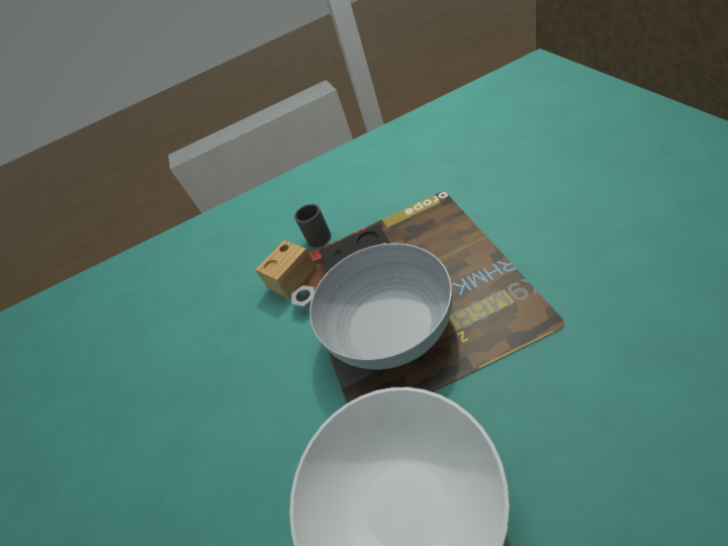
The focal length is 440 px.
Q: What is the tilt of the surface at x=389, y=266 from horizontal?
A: 60 deg
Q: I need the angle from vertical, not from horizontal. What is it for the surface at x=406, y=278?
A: 46 deg
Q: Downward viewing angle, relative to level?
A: 45 deg
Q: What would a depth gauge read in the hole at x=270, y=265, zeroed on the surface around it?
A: 4 mm
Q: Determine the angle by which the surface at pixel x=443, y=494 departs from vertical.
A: 87 deg
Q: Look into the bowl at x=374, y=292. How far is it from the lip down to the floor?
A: 55 mm
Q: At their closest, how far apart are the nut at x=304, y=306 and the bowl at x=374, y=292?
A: 34 mm
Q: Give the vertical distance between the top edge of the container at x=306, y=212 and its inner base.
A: 48 mm
